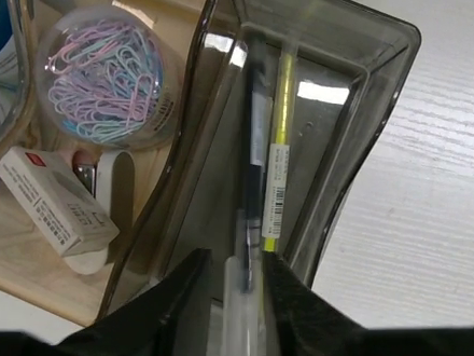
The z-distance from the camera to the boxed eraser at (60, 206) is 18.4cm.
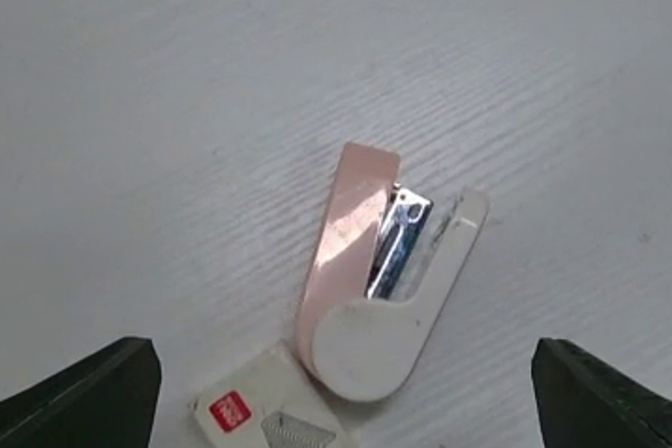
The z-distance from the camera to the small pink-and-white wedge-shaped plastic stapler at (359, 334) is 18.1cm.
